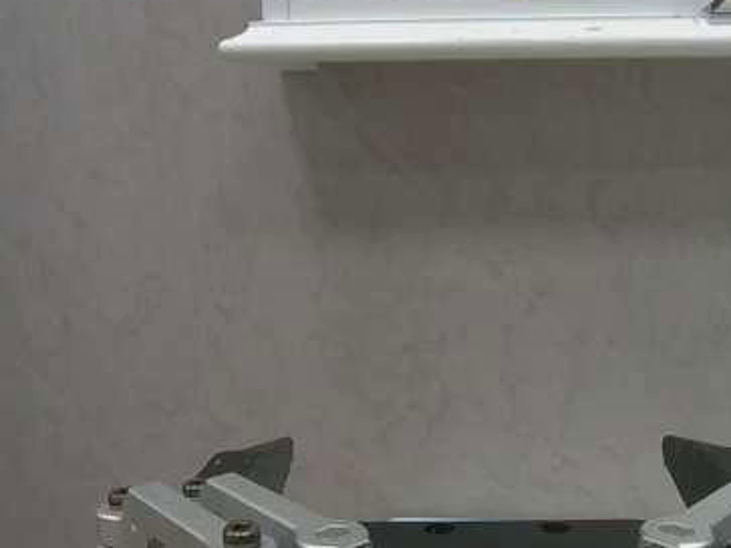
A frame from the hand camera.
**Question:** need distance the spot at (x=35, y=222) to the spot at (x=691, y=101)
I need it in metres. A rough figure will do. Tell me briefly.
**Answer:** Estimated: 0.53 metres.

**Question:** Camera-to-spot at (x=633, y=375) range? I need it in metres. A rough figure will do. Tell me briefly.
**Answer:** I'd estimate 0.61 metres.

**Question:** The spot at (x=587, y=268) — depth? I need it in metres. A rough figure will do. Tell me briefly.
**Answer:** Approximately 0.60 metres.

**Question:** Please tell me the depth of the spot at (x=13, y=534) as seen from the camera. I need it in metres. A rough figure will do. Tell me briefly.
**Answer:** About 0.75 metres from the camera.

